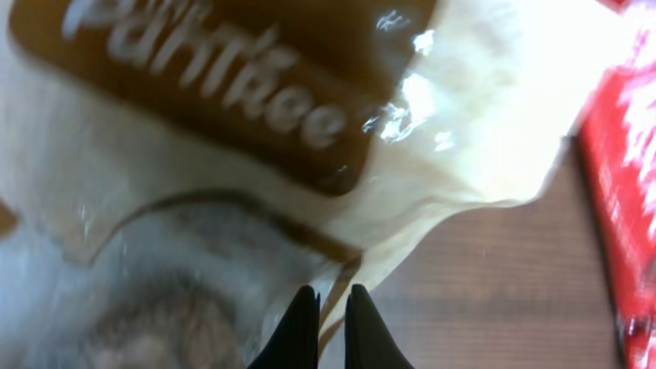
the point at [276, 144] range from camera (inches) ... 4
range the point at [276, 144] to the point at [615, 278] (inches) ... 5
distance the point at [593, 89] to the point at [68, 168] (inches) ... 6
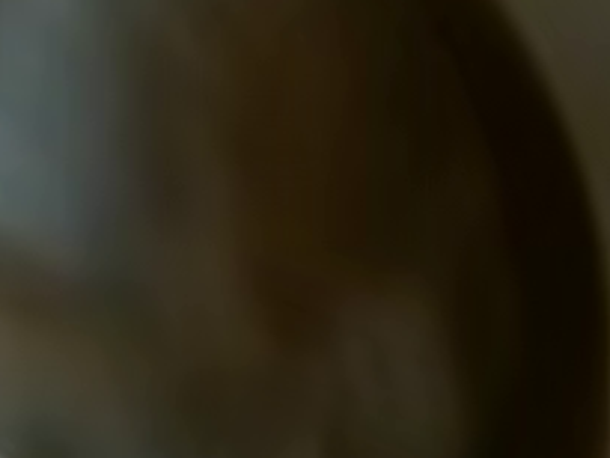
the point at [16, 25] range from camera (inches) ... 4
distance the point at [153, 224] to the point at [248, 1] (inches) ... 1
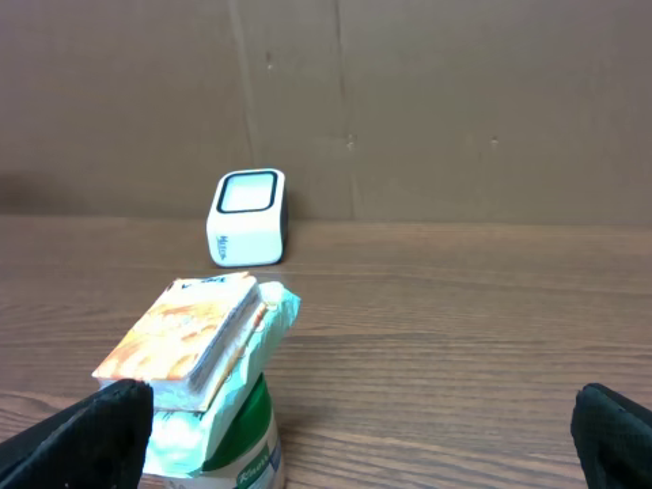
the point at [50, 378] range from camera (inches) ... 16
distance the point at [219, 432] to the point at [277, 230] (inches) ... 13
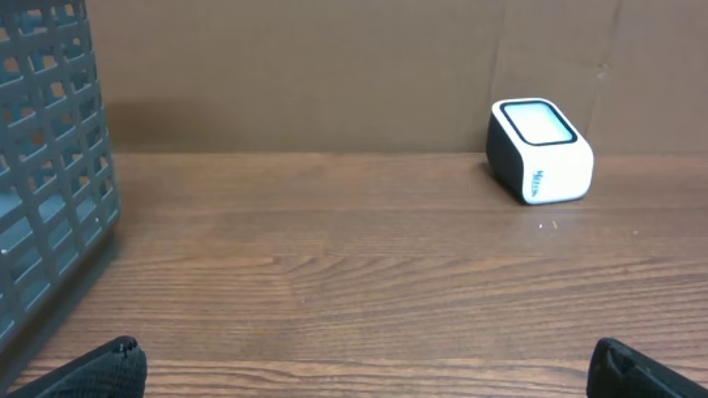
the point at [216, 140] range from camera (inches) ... 25
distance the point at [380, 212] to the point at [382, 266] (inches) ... 4
